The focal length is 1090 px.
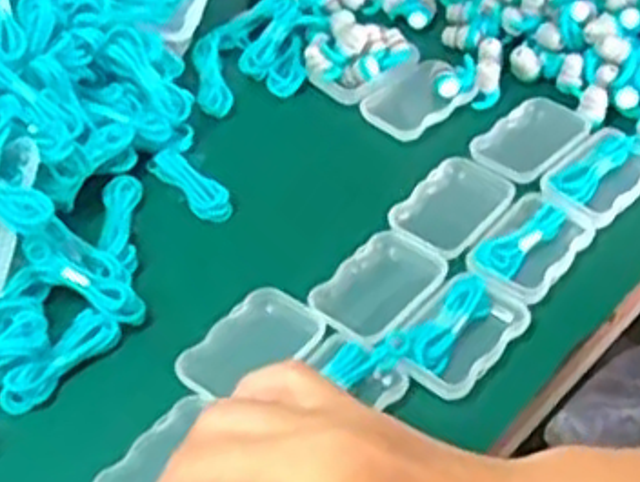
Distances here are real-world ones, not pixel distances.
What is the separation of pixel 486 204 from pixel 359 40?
0.386 ft

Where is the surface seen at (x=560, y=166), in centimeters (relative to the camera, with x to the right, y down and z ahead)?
(10.8, -3.4, 48.7)

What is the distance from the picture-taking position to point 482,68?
1.768 feet

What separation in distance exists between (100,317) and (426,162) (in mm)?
180

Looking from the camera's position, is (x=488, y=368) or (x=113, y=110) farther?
(x=113, y=110)

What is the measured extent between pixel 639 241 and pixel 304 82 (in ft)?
0.597

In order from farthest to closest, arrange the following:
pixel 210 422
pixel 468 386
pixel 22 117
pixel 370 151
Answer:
1. pixel 370 151
2. pixel 22 117
3. pixel 468 386
4. pixel 210 422

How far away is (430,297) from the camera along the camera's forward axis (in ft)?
1.439

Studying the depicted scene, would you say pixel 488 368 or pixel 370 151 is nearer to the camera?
pixel 488 368

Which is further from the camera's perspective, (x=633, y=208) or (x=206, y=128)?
(x=206, y=128)

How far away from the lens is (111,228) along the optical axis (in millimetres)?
473

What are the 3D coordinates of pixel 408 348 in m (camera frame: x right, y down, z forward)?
(0.033, 0.041, 0.413)

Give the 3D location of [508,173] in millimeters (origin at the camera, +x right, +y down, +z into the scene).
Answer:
(85, -30, 489)

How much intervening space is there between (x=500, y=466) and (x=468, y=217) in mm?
179

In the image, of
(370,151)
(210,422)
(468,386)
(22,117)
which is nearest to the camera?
(210,422)

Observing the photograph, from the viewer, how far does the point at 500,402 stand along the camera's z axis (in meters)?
0.417

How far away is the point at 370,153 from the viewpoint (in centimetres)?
53.1

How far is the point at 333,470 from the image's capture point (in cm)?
30.2

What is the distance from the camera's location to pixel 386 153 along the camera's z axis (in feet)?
1.736

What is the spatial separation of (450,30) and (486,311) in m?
0.199

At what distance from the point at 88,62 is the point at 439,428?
228mm

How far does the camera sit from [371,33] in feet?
1.803

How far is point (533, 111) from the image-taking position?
0.527 meters
